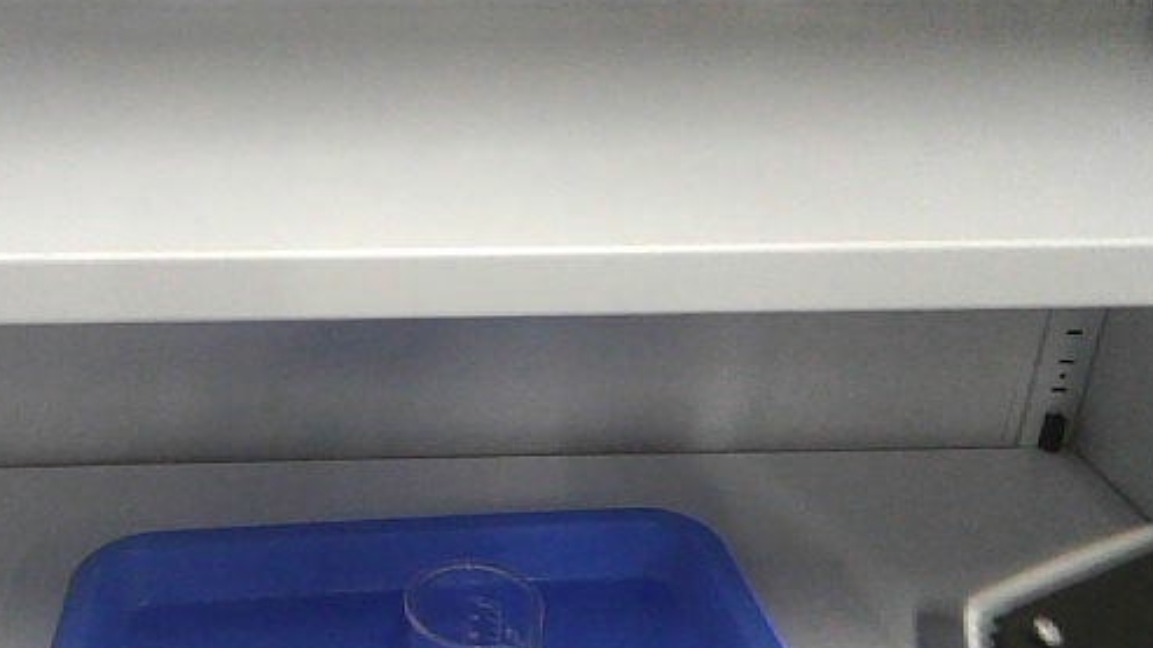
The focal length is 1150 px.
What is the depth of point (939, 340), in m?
0.727
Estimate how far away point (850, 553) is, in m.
0.647
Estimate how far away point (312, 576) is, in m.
0.600
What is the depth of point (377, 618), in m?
0.587
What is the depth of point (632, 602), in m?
0.602
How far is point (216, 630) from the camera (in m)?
0.580
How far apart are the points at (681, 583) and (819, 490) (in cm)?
15.3
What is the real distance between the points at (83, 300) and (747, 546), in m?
0.468
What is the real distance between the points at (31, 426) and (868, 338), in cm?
53.0
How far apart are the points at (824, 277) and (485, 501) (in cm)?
40.5
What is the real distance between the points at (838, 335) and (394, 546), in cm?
32.2
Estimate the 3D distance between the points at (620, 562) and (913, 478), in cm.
22.8
